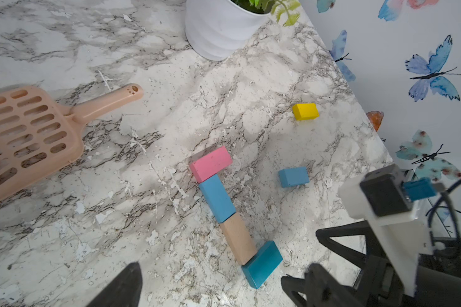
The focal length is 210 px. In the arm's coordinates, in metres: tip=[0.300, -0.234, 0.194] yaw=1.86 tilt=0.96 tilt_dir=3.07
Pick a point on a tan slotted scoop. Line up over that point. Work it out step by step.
Tan slotted scoop: pixel (8, 143)
Spot straight below the gripper: (151, 257)
Error right in the image ~ -0.149 m
Error up in the image ~ 0.094 m
Image right, in the arm's axes = (cos(yaw), sin(yaw)) = (cos(1.86), sin(1.86)) = (-0.285, 0.958)
Image up, in the arm's axes = (-sin(yaw), cos(yaw)) = (-0.958, -0.285)
Move = error right * image right + error up * image up = -0.149 * (-0.285, 0.958) + 0.094 * (-0.958, -0.285) = (-0.048, -0.170) m
Goal = tip + move = (0.300, -0.234) + (-0.048, -0.170) = (0.252, -0.404) m
Length of the move = sqrt((-0.048)**2 + (-0.170)**2) = 0.177 m
Lined up before moving (within 0.02 m)? 0.177 >= 0.02, so no
